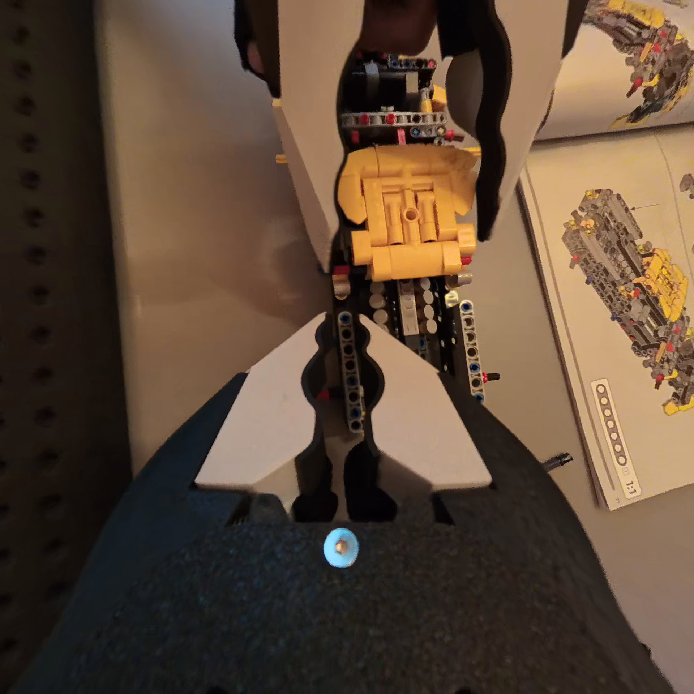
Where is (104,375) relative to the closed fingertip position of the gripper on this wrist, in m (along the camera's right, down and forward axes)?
(-0.135, 0.031, 0.011)

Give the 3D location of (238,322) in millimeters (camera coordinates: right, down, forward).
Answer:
(-68, -16, 183)

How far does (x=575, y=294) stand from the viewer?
20.5 cm

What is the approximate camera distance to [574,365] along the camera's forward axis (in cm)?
20.0

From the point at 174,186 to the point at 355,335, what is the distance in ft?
0.514

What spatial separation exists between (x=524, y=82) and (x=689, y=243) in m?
0.225

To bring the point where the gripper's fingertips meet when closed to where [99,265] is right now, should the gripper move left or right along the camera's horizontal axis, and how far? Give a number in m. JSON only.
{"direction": "left", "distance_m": 0.142}

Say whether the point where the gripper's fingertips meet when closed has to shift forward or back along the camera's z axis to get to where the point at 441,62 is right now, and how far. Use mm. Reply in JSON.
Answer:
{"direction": "forward", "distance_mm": 61}

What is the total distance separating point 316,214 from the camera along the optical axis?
11.8cm

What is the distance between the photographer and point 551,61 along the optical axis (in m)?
0.099

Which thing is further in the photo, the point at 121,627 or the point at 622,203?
the point at 622,203

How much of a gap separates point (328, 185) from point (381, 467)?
10.0cm

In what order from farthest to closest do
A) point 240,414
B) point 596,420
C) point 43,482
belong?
point 596,420 → point 43,482 → point 240,414

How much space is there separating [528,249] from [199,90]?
9.76 inches

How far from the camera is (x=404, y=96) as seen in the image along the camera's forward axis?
17.9 centimetres

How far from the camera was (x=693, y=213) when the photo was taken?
0.218 meters

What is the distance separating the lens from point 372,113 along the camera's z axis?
6.70 inches

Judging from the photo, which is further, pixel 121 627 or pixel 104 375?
pixel 104 375

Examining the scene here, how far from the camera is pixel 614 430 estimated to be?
0.199 m

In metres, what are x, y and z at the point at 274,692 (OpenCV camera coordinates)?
(-0.009, 0.043, 0.036)

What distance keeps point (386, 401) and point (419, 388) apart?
12mm

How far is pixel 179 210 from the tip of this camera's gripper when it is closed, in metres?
0.132

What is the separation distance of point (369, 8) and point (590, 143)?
195mm

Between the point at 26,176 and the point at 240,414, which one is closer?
the point at 240,414

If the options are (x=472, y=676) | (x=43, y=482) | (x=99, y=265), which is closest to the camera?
(x=472, y=676)

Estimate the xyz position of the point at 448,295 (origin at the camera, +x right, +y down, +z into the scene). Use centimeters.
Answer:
(5.5, -2.8, 15.9)

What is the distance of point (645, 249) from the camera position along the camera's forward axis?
0.697 ft
